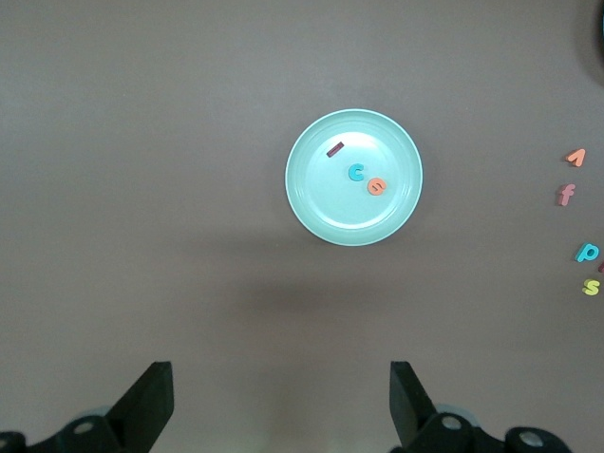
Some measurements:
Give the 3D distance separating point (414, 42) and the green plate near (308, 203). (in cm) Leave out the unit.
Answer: 27.3
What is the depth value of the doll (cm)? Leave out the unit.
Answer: Not found
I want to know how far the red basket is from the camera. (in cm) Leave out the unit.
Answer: Not in the image
